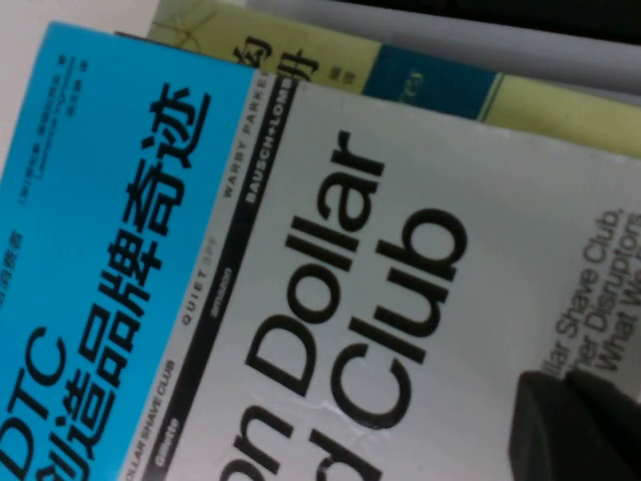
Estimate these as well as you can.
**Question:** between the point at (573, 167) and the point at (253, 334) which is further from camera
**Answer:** the point at (253, 334)

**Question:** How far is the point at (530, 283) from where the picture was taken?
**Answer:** 13.4 centimeters

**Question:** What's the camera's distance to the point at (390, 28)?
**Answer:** 25.2 centimeters

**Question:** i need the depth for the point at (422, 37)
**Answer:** 24.5 centimeters

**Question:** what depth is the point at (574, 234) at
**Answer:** 13.2 centimeters

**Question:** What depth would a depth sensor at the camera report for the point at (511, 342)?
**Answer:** 13.4 centimeters

